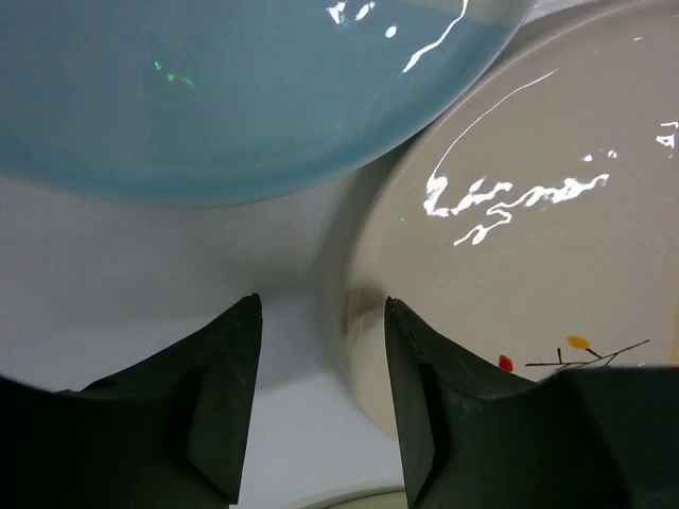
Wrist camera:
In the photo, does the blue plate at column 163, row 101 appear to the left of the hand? Yes
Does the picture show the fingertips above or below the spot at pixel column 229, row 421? Above
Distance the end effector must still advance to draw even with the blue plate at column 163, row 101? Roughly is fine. 16 mm
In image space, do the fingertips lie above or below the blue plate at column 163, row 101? Below
